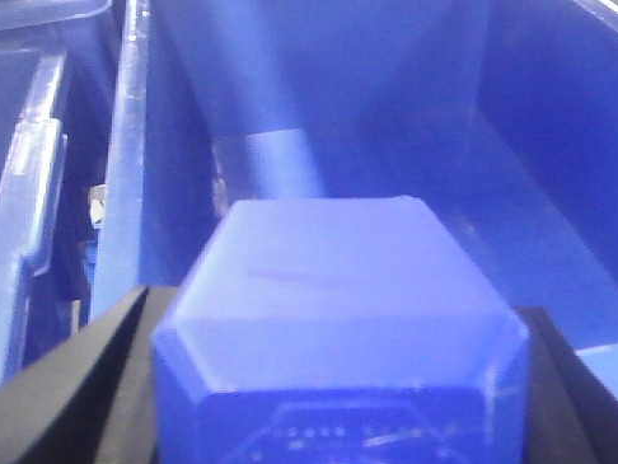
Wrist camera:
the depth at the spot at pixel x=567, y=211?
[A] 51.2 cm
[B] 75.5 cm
[A]
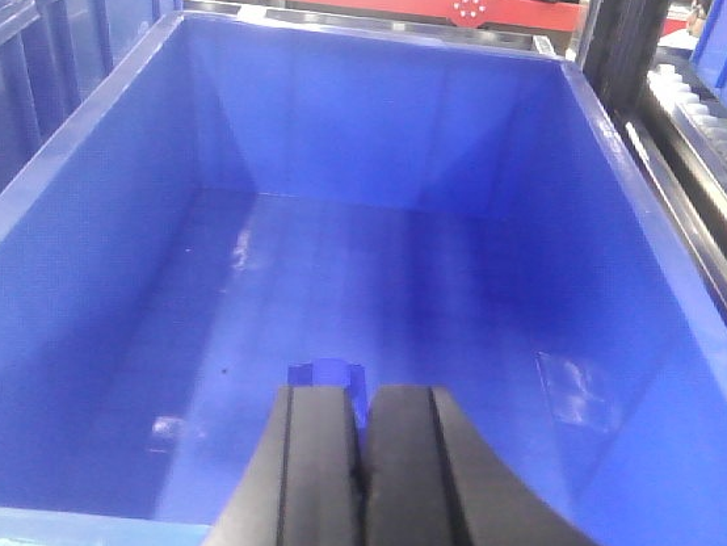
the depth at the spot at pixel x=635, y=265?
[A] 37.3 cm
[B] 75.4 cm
[A]
